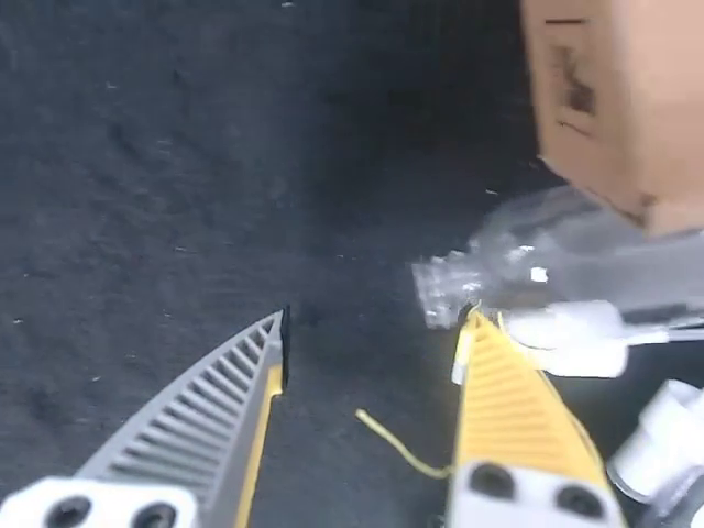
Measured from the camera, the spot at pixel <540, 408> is 98 millimetres away.
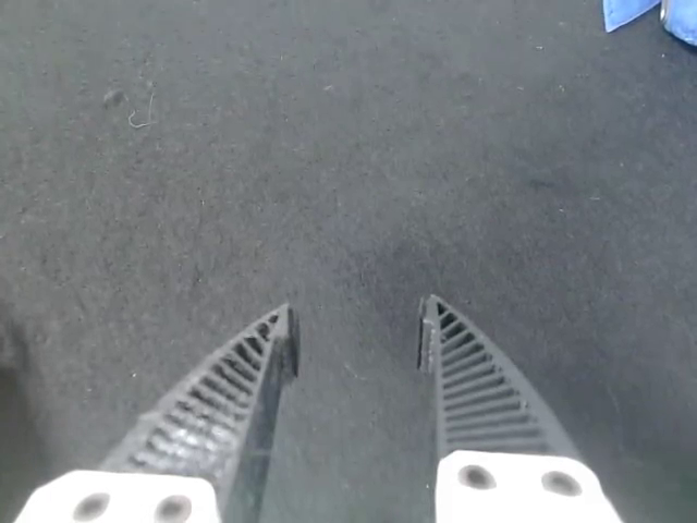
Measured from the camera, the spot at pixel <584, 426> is 169 millimetres away.
